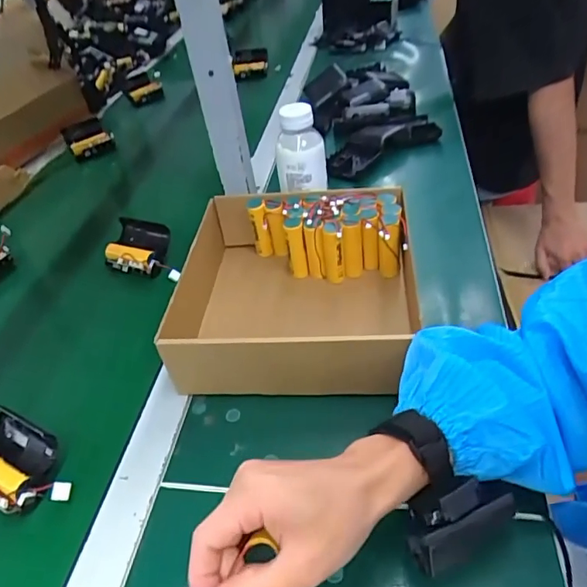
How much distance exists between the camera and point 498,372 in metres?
0.350

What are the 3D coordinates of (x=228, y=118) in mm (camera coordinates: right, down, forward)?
(-84, -226, 632)

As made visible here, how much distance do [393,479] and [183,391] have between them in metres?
0.235

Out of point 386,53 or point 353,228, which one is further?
point 386,53

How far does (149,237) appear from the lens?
64.2cm

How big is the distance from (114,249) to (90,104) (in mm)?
668

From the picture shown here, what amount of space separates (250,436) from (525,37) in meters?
0.755

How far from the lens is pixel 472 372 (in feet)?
1.084

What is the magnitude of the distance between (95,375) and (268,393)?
60.1cm

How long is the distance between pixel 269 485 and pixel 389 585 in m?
0.139

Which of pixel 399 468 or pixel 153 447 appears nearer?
pixel 399 468

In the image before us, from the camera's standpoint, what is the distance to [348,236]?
514 mm

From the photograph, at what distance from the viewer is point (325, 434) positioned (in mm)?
419

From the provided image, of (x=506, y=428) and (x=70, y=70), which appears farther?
(x=70, y=70)

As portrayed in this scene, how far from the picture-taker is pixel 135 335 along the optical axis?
0.991 meters

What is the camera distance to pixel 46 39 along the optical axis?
3.177 feet

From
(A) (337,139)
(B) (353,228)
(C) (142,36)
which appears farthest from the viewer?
(C) (142,36)

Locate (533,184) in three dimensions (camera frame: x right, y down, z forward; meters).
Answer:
(0.559, -0.254, 1.141)

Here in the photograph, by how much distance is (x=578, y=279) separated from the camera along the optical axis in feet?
1.205

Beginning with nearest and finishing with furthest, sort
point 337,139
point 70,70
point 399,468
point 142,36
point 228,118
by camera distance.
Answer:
point 399,468 → point 228,118 → point 337,139 → point 70,70 → point 142,36

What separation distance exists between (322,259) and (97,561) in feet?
1.136

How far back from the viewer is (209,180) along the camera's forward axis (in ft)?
3.586

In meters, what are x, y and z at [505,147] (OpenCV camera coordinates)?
(0.401, -0.276, 0.926)
